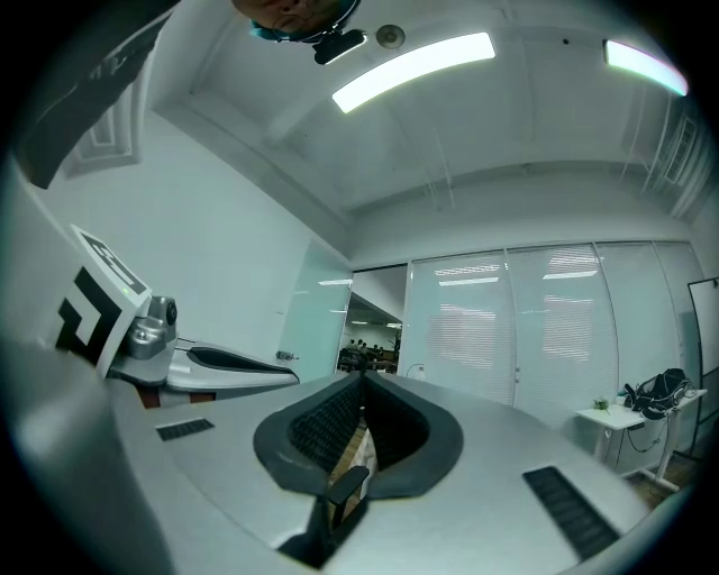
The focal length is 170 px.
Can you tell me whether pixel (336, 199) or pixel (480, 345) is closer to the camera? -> pixel (480, 345)
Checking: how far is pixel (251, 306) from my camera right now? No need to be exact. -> 5ft
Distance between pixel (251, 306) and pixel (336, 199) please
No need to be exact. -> 7ft
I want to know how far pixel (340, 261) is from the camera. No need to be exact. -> 8ft
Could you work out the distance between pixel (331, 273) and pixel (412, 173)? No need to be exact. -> 6ft
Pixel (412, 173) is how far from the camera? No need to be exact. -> 7ft
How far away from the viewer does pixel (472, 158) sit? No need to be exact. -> 5ft
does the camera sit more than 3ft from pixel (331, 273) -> yep
